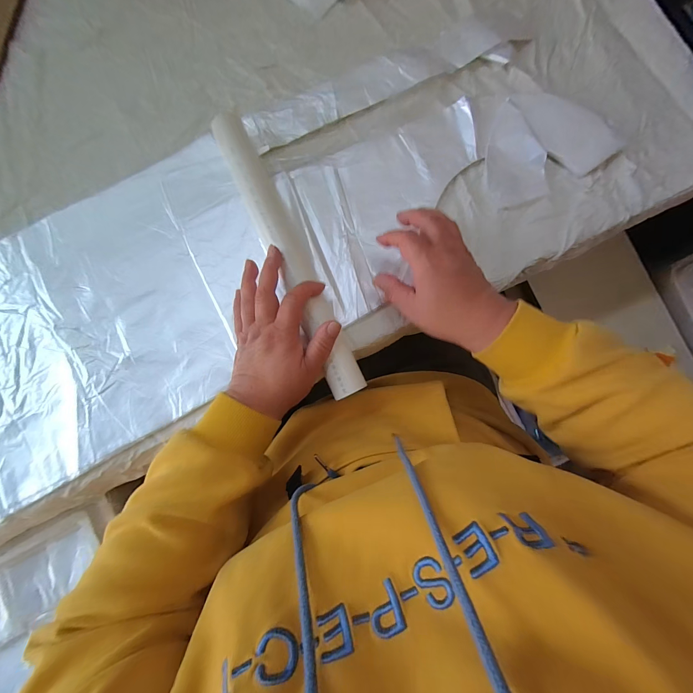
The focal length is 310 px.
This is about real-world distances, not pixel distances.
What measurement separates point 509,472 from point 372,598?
12.3 cm

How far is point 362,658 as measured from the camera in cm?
15.8

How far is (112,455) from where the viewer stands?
35.5 centimetres

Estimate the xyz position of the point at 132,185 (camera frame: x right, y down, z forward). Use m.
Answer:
(-0.271, -0.204, 0.389)

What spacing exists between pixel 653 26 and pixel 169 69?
617 millimetres

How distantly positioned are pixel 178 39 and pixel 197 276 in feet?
1.11

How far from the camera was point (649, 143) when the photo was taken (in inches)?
14.75

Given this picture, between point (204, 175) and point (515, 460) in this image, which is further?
point (204, 175)

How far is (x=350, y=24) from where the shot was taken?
0.41 metres

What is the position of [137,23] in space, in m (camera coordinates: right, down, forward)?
(-0.286, -0.443, 0.421)

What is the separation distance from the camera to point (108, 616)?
0.746 ft

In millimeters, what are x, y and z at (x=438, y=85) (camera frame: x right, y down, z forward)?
(117, -334, 394)

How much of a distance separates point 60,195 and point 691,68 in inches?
31.67

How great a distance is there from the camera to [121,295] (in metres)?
0.38

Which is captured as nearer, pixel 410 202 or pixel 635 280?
pixel 410 202

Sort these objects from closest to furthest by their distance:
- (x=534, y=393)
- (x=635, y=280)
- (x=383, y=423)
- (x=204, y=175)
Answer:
(x=534, y=393) → (x=383, y=423) → (x=204, y=175) → (x=635, y=280)

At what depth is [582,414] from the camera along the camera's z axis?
25.8 cm

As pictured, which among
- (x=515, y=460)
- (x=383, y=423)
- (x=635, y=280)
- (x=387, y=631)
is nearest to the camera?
(x=387, y=631)

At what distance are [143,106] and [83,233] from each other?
0.621 feet

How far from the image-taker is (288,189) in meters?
0.38

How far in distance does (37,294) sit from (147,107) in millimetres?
279

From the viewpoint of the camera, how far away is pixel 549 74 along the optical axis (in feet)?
1.29

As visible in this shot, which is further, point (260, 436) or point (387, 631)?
point (260, 436)
